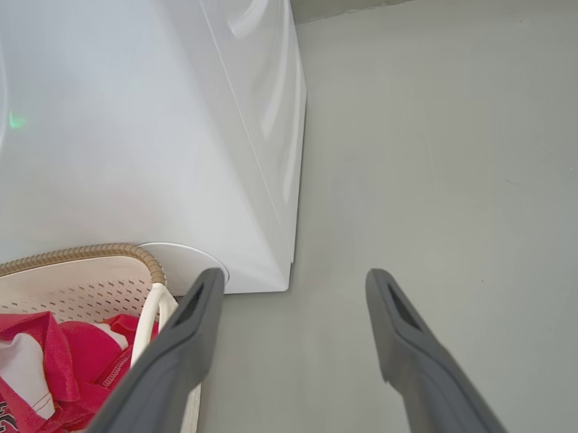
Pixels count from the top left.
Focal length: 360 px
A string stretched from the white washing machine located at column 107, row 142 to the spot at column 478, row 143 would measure 52 cm.
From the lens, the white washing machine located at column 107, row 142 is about 26 cm away.
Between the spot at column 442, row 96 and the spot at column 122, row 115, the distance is 58 cm.
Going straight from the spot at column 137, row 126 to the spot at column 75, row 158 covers 7 cm.
